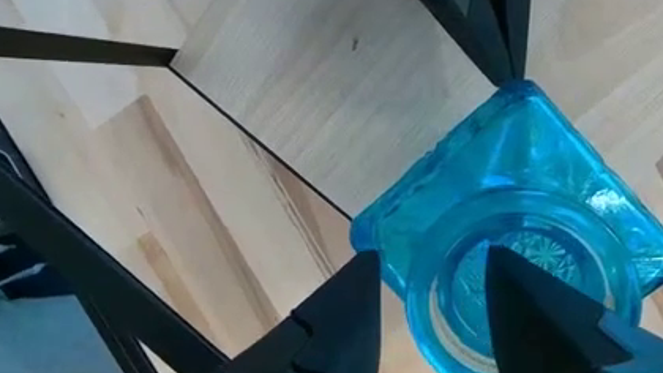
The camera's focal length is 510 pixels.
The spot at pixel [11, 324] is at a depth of 35.6 centimetres.
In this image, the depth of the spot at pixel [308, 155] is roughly 24.0 centimetres.
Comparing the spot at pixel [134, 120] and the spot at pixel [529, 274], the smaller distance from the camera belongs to the spot at pixel [529, 274].
